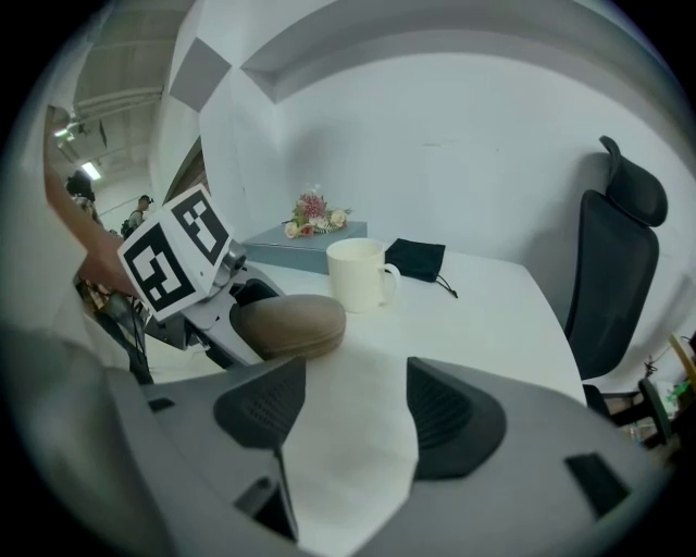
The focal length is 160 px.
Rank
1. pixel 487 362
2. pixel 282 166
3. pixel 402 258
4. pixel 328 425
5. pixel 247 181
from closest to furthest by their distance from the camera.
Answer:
pixel 328 425 < pixel 487 362 < pixel 402 258 < pixel 247 181 < pixel 282 166

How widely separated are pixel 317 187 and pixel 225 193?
1.179ft

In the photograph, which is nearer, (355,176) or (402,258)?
(402,258)

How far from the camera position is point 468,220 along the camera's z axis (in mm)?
406

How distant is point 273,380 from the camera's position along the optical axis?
0.204 ft

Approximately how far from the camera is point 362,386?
0.156m

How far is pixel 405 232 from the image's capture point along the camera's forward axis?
50.4 centimetres

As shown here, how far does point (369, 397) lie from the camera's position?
0.476 ft

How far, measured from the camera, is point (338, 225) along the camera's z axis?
422 millimetres

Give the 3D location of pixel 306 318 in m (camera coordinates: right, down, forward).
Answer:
(-0.049, 0.044, 0.162)

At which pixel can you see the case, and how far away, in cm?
(288,324), 15.5 cm

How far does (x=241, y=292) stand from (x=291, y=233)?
25.6 centimetres

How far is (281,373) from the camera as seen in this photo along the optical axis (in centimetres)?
6.8

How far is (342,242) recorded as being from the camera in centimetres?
25.9

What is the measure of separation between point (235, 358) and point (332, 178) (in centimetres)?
58.5

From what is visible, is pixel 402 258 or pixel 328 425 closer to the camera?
pixel 328 425

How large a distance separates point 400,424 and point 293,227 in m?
0.422

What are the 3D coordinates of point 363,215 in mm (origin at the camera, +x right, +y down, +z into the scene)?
(35, -205, 541)
